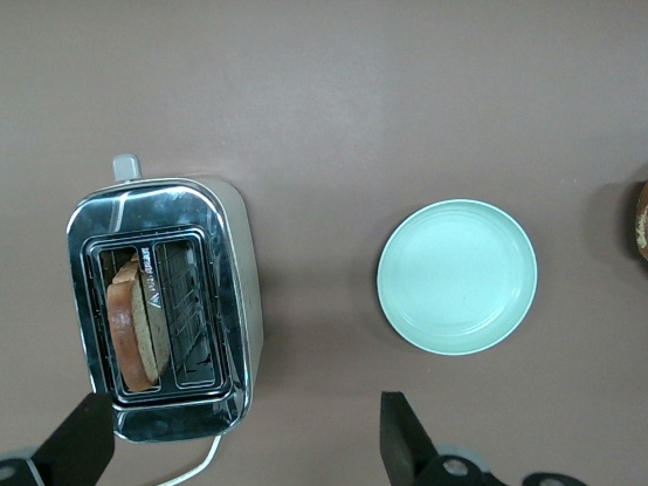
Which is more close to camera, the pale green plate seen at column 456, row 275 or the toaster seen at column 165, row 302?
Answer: toaster
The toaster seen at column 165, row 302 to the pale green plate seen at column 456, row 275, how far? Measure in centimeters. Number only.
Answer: 36.9
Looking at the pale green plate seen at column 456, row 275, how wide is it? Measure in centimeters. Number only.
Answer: 20.1
